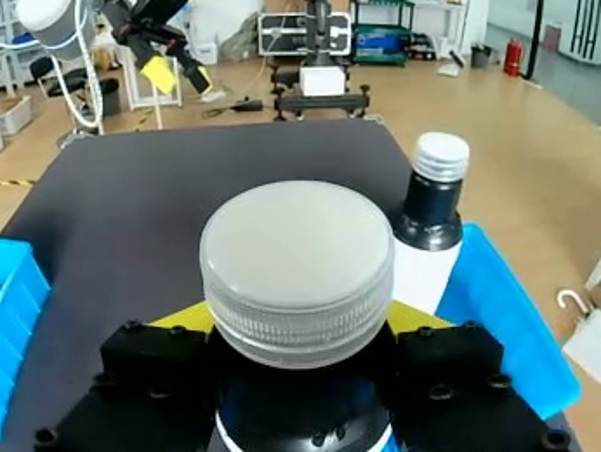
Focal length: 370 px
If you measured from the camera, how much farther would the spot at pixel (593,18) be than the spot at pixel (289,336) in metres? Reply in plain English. 2.22 m behind.
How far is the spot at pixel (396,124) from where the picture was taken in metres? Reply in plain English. I'd say 2.53 m.
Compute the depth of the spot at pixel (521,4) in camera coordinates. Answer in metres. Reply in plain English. Close to 3.23 m.
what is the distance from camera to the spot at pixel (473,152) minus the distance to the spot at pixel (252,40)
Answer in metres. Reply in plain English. -1.47 m, approximately.
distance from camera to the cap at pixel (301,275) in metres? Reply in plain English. 0.08 m.
